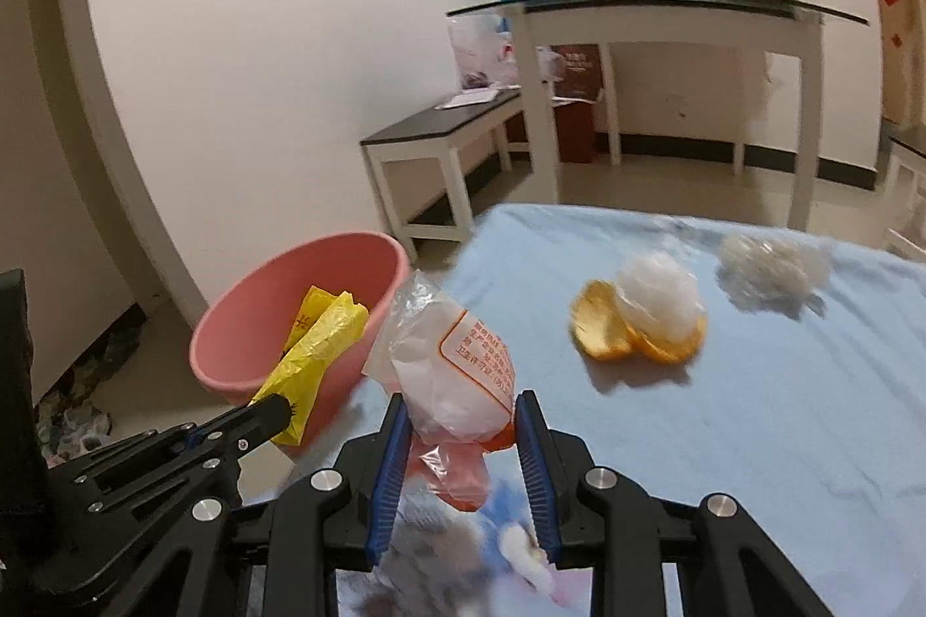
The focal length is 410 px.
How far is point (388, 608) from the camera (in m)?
0.154
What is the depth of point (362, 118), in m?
1.129
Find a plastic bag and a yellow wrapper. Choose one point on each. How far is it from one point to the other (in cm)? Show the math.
Plastic bag: at (451, 371), depth ≈ 12.2 cm
Yellow wrapper: at (337, 329), depth ≈ 21.2 cm
Offset across the image ≈ 6.5 cm
Depth offset = 21.2 - 12.2 = 9.0 cm
Straight-line distance = √(offset across the image² + depth offset²) = √(6.5² + 9.0²) = 11.1 cm
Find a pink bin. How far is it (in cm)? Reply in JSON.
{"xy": [235, 347], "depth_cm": 37.7}
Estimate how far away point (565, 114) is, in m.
1.714
